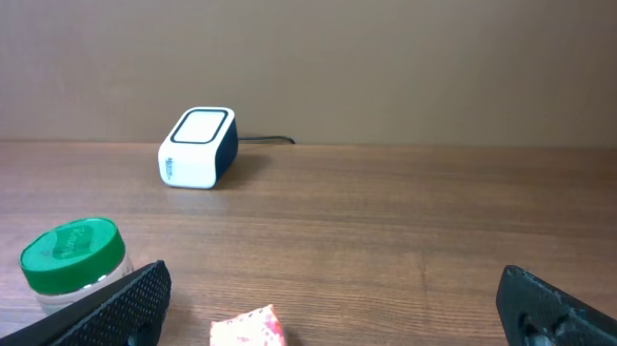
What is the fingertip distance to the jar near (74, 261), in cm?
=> 25.2 cm
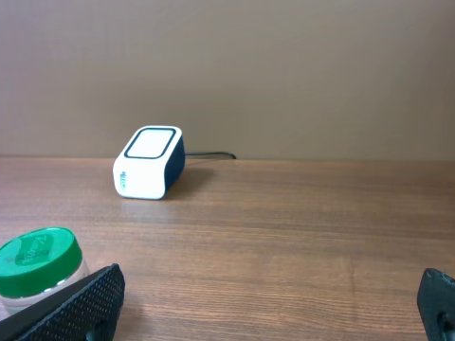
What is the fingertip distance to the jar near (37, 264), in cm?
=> 25.2 cm
